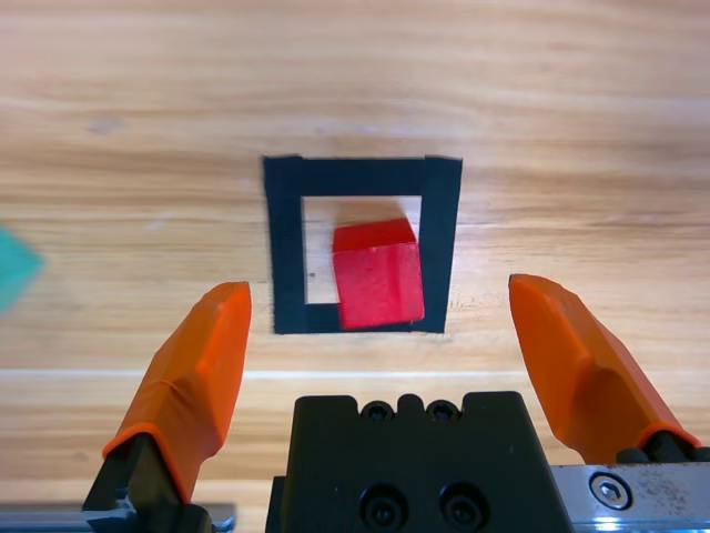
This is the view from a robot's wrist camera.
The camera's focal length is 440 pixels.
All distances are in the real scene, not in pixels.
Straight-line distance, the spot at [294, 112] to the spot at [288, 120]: 0.5 centimeters.
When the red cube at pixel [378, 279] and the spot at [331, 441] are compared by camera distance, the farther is the red cube at pixel [378, 279].
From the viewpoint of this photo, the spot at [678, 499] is 6.6 centimeters away.
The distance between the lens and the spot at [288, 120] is 21.5 centimeters.
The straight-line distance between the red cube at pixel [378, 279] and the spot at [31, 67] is 19.2 centimeters.
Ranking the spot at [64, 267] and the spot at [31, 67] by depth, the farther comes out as the spot at [64, 267].
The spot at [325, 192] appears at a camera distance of 22.9 centimeters.
